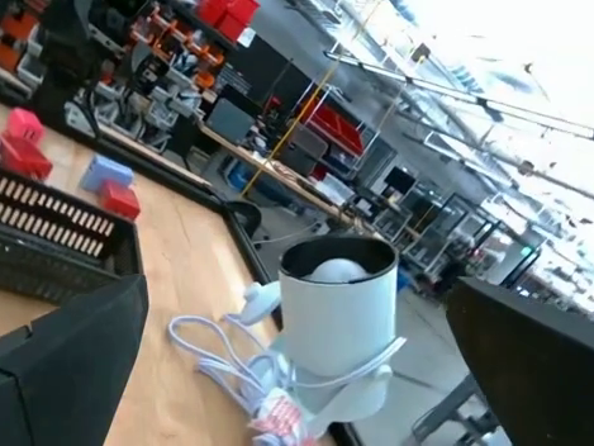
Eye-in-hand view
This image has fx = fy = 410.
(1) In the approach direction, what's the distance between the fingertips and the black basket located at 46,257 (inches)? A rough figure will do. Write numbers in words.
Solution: seven inches
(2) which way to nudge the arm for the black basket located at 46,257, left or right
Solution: left
